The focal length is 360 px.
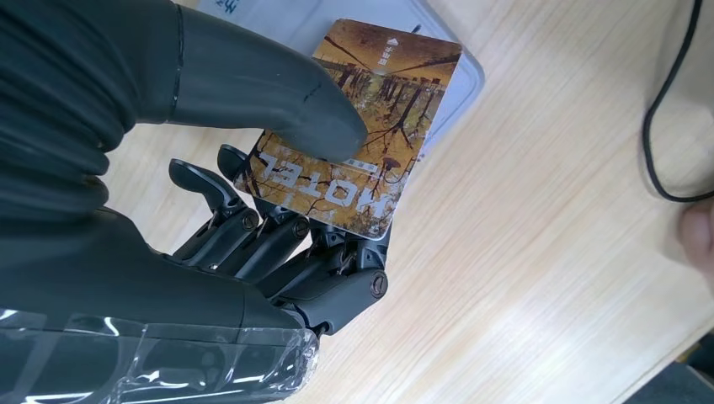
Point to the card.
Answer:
(399, 103)

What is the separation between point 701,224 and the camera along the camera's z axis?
210mm
